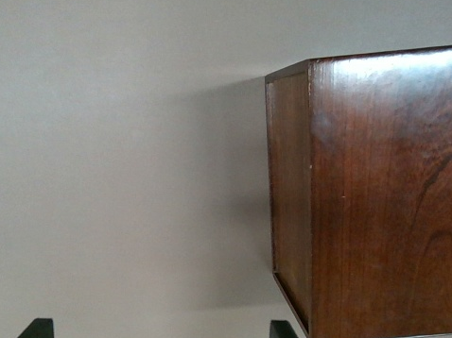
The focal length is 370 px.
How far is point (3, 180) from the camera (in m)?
0.631
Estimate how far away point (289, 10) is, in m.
0.567
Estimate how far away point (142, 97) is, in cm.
59.8
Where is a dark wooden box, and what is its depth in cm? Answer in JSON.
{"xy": [375, 135], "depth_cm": 40.1}
